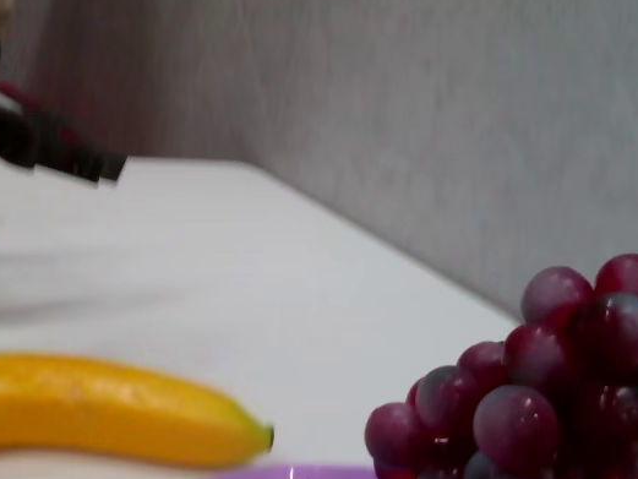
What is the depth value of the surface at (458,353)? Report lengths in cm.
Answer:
Depth: 59.7cm.
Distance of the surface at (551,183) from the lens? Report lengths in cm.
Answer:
65.0cm.
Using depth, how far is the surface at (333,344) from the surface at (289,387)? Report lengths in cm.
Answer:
I'd say 8.4cm.
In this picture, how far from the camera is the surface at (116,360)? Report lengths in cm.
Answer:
44.5cm or so.
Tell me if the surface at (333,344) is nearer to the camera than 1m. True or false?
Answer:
True.
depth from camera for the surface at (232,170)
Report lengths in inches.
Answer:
Approximately 37.4in.
